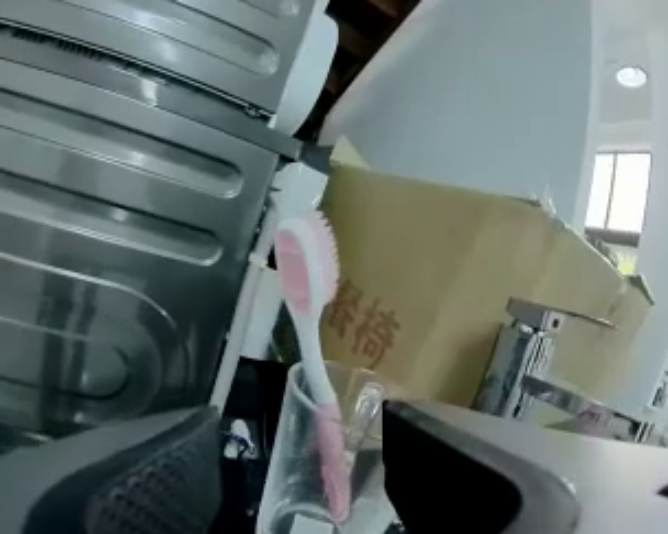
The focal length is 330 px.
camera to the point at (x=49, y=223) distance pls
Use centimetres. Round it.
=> Looks like 31 centimetres.
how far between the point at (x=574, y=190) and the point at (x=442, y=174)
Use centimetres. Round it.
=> About 53 centimetres.
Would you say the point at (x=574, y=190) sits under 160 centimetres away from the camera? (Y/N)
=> Y
